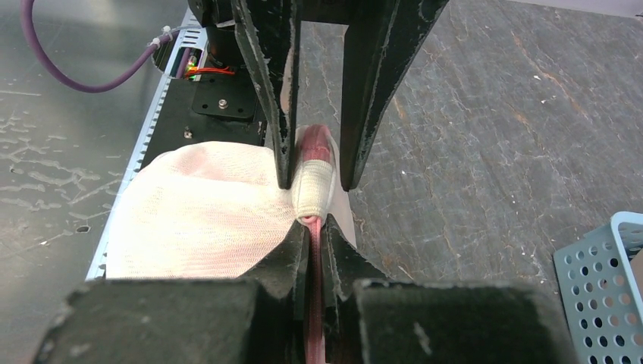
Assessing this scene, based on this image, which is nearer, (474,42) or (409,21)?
(409,21)

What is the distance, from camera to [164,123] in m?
0.360

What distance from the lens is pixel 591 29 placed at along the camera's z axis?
0.557 meters

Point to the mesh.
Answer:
(197, 205)

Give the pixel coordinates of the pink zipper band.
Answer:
[313,258]

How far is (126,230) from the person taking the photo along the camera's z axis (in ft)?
0.551

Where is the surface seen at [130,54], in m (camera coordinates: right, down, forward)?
(-0.235, -0.159, 0.403)

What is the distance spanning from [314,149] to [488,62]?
0.456m

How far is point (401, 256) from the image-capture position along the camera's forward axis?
1.077ft

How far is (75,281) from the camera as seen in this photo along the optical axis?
27.9 cm

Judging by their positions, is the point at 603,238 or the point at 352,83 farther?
the point at 603,238

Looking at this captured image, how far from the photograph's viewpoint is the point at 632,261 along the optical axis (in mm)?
305

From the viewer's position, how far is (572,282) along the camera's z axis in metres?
0.314

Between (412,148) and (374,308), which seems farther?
(412,148)

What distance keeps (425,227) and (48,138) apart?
40.4 cm

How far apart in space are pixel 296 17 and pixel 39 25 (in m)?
0.482

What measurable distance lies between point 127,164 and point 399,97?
1.078 feet

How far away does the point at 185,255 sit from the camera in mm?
159

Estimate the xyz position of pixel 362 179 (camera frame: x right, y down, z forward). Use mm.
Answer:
(48, -4, 364)
